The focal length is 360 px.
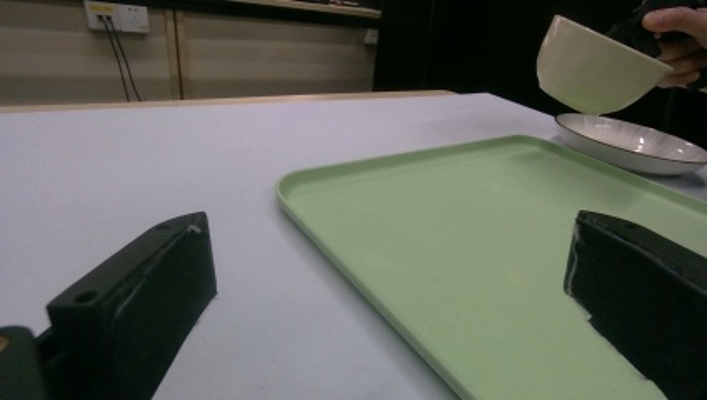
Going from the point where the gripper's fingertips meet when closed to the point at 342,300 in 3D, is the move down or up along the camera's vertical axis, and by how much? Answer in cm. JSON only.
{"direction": "down", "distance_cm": 4.7}

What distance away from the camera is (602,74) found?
1.080 feet

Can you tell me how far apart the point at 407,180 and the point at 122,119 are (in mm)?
295

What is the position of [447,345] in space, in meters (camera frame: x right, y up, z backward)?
(0.046, -0.071, -0.176)

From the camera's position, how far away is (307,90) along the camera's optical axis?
1.756 m

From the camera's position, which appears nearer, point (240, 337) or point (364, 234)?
point (240, 337)

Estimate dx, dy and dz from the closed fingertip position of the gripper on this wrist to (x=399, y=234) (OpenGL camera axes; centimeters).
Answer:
(2.2, -1.6, -14.0)

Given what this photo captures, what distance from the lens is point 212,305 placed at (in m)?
0.181

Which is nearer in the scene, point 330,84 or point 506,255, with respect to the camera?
point 506,255

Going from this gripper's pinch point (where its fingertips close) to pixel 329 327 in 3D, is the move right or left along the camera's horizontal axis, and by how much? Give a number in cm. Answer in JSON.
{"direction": "left", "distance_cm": 2.2}

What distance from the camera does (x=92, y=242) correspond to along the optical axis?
0.208 m

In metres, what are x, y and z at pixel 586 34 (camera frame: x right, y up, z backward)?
(0.208, 0.149, -0.321)

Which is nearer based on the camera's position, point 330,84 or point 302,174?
point 302,174

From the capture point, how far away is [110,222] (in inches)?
8.87

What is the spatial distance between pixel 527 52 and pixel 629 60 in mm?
769

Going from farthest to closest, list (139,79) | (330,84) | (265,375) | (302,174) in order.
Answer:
(330,84) > (139,79) > (302,174) > (265,375)

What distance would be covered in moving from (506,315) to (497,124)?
41.3 centimetres

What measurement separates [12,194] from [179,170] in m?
0.102

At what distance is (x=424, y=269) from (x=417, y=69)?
4.079 feet

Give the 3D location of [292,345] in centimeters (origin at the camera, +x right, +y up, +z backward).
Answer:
(-2.8, -6.7, -16.7)

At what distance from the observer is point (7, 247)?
0.195 m

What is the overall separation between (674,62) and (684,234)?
0.197m

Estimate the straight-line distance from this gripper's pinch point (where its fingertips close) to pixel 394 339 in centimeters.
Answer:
9.0

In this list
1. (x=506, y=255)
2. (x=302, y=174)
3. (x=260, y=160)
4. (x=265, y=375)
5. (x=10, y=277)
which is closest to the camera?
(x=265, y=375)

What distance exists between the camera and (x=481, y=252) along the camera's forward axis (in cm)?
24.7

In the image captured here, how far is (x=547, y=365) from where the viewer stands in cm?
17.4

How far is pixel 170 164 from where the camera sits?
300mm
